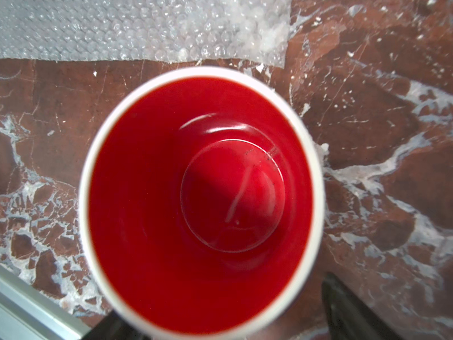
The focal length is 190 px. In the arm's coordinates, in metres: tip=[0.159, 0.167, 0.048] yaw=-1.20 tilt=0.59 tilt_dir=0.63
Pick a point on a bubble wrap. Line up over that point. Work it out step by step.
Bubble wrap: at (171, 31)
Spot straight below the gripper: (250, 253)
Gap right in the picture ≈ -0.068 m
Gap up in the picture ≈ 0.167 m
Picture right, in the arm's axes = (cos(yaw), sin(yaw)) = (cos(-1.20), sin(-1.20)) = (0.362, -0.932)
Picture up, in the arm's axes = (-sin(yaw), cos(yaw)) = (0.932, 0.362)
Move = gap right × picture right + gap up × picture up = -0.068 × (0.362, -0.932) + 0.167 × (0.932, 0.362) = (0.131, 0.124) m
Target = tip + move = (0.159, 0.167) + (0.131, 0.124) = (0.290, 0.291) m
Distance to move = √(0.131² + 0.124²) = 0.180 m
Lined up to begin with (within 0.02 m)? 0.180 ≥ 0.02, so no
